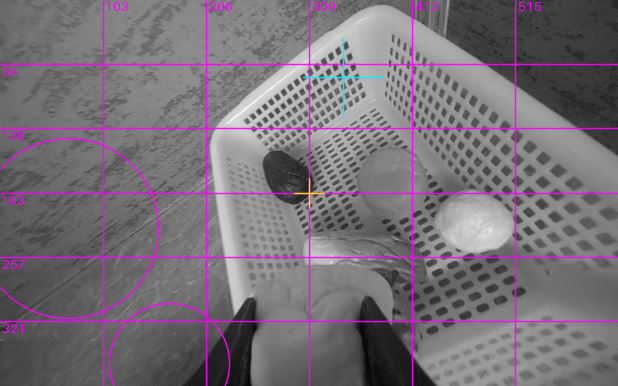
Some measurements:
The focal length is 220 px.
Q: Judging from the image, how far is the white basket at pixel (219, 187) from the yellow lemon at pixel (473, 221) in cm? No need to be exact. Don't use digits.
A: twenty-five centimetres
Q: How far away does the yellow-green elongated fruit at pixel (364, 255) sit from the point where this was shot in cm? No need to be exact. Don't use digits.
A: twenty-one centimetres
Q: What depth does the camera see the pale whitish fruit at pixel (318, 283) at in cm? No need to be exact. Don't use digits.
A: nine centimetres
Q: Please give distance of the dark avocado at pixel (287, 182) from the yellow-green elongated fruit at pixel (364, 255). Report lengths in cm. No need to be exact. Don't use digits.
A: twelve centimetres
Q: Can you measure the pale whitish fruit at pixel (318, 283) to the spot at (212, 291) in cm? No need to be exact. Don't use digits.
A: thirty centimetres
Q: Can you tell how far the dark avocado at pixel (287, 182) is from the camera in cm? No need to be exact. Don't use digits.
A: twenty-seven centimetres
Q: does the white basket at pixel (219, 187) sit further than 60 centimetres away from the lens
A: no
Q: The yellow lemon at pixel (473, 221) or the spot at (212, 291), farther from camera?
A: the spot at (212, 291)
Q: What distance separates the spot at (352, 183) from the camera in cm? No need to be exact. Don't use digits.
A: twenty-nine centimetres
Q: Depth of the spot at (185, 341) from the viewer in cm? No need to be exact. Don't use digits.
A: thirty-two centimetres
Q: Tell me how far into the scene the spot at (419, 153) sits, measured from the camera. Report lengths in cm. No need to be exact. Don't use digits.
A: twenty-seven centimetres
